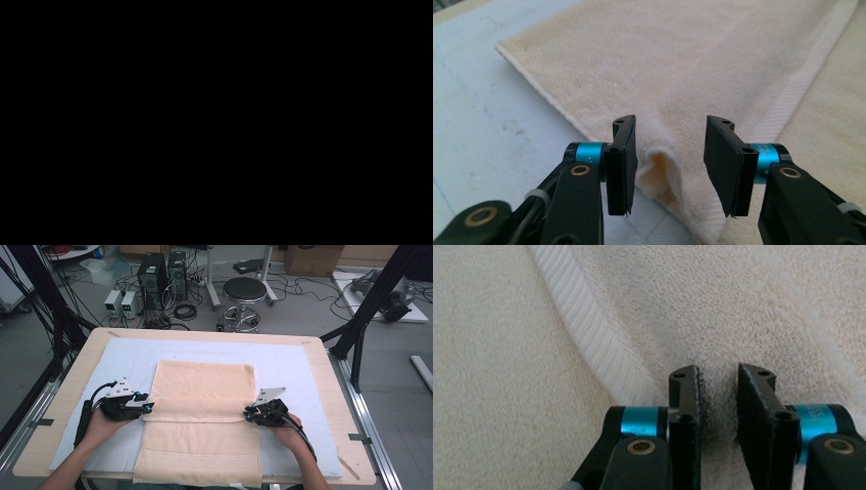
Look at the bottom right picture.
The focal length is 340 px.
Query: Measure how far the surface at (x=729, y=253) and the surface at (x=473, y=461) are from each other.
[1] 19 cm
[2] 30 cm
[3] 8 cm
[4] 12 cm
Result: [4]
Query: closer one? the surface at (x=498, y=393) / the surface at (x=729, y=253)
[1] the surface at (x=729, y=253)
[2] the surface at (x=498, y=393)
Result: [2]
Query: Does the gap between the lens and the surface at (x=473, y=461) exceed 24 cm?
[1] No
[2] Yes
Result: [1]
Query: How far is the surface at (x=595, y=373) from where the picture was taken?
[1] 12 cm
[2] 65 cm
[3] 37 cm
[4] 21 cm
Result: [1]
